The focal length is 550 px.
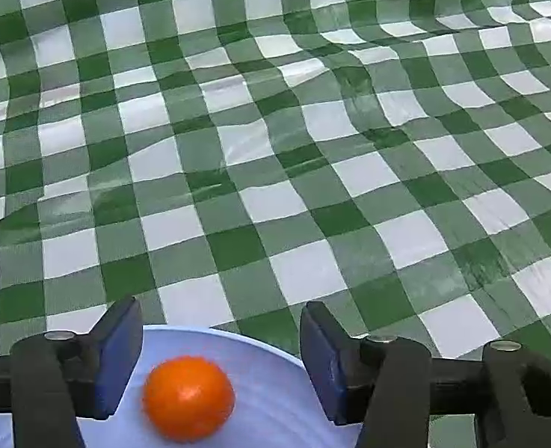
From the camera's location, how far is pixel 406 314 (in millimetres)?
276

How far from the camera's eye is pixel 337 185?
0.335 metres

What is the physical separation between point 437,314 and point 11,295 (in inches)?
8.90

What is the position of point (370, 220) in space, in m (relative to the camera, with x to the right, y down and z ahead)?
(0.053, -0.002, 0.312)

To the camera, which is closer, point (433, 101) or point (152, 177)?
point (152, 177)

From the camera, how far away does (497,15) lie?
49.5 centimetres

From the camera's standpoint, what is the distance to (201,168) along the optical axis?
348mm

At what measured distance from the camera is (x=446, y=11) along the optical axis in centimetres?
49.1

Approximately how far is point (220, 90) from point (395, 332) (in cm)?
21.9

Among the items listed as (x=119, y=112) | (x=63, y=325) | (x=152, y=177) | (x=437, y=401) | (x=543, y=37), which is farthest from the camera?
(x=543, y=37)

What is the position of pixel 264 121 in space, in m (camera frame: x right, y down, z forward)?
(-0.007, -0.069, 0.372)

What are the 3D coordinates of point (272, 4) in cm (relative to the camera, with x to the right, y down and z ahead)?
(0.0, -18.9, 45.8)

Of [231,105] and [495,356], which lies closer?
[495,356]

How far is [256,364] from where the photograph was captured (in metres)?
0.234

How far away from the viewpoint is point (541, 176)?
1.091 ft

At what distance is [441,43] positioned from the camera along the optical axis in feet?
1.393

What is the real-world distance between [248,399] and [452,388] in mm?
158

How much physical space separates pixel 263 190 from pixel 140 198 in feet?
0.246

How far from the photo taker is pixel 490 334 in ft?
0.864

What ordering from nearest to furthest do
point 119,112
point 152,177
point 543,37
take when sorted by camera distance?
point 152,177 → point 119,112 → point 543,37

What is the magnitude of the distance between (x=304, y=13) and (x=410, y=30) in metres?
0.097

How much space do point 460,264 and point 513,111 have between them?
0.543ft
